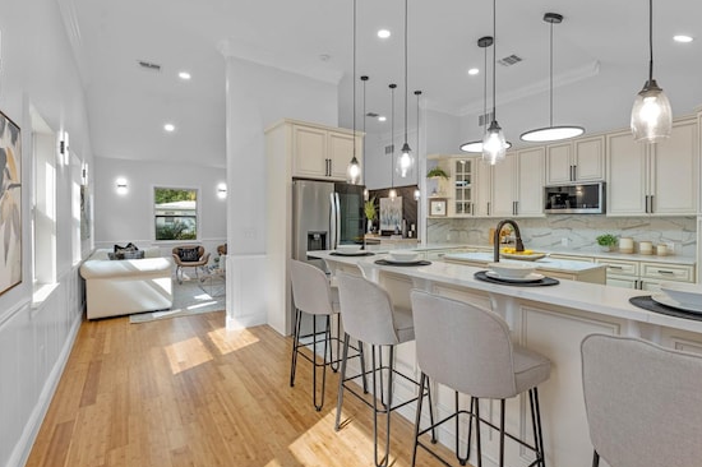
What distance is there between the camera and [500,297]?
5.95ft

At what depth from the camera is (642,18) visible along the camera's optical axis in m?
2.96

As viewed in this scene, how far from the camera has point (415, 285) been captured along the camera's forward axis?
2.35 m

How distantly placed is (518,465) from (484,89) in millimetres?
5267

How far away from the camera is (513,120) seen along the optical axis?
564 cm

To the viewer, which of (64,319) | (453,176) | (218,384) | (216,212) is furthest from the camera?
(216,212)

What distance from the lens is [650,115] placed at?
1.60m

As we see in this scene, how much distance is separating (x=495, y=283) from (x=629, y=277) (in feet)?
10.7

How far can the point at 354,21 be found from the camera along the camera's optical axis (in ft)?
12.1

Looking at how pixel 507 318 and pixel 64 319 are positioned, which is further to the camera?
pixel 64 319

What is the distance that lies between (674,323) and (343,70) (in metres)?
4.78

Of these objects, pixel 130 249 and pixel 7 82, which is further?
pixel 130 249

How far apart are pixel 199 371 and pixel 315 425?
144 centimetres

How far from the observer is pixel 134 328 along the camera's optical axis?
4601mm

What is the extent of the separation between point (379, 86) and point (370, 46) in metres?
1.26

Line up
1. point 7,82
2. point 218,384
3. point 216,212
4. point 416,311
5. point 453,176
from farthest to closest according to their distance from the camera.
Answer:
point 216,212
point 453,176
point 218,384
point 7,82
point 416,311

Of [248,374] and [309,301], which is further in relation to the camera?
[248,374]

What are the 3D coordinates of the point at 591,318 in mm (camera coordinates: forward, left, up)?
(1459, -1007, -354)

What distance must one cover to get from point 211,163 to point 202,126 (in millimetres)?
1791

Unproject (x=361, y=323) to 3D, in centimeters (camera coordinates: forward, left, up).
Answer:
(207, -7, -52)

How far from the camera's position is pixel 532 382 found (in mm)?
1425

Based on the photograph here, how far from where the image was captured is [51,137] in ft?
10.4

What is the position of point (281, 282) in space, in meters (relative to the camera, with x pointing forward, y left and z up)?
(4.21, 0.80, -0.57)
